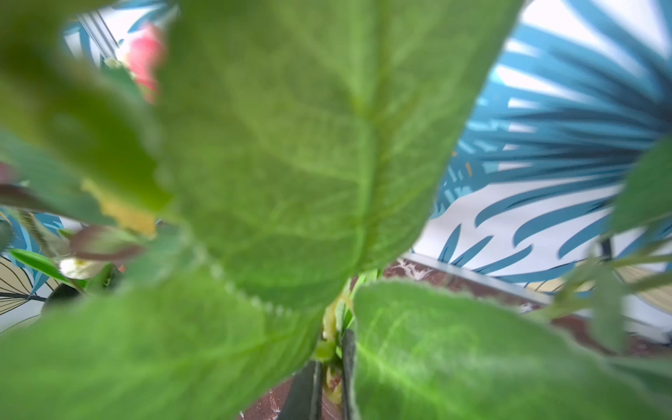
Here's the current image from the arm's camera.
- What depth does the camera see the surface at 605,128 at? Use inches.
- 11.1 in
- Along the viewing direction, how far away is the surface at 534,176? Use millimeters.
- 348 mm
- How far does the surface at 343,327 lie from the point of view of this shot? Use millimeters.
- 91 mm
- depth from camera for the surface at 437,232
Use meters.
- 0.491 m
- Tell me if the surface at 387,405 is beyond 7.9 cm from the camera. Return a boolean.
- false
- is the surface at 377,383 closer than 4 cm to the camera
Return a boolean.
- false
